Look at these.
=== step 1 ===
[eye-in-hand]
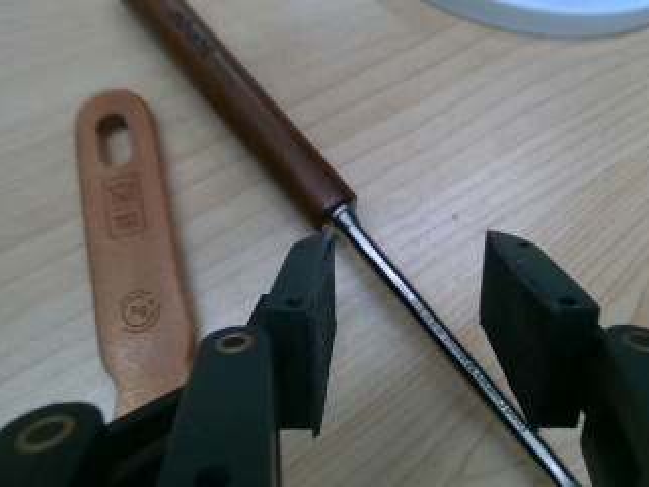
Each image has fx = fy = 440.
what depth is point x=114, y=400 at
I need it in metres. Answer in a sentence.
Measured from the camera, point x=114, y=400 is 0.131 m away.
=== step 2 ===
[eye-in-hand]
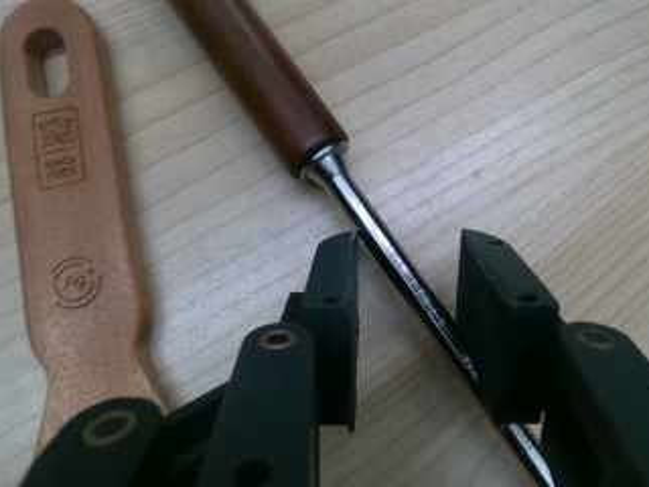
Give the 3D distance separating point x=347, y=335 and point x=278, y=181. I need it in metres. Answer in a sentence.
The distance separating point x=347, y=335 and point x=278, y=181 is roughly 0.059 m.
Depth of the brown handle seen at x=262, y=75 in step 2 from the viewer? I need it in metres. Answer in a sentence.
The depth of the brown handle seen at x=262, y=75 in step 2 is 0.109 m.
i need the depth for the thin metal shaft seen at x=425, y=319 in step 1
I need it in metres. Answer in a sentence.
The distance from the camera to the thin metal shaft seen at x=425, y=319 in step 1 is 0.127 m.
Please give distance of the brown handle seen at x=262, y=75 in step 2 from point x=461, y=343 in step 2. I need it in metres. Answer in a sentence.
The distance from the brown handle seen at x=262, y=75 in step 2 to point x=461, y=343 in step 2 is 0.078 m.
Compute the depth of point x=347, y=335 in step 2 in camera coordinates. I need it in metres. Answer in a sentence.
The depth of point x=347, y=335 in step 2 is 0.072 m.
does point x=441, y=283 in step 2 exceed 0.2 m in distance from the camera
No.
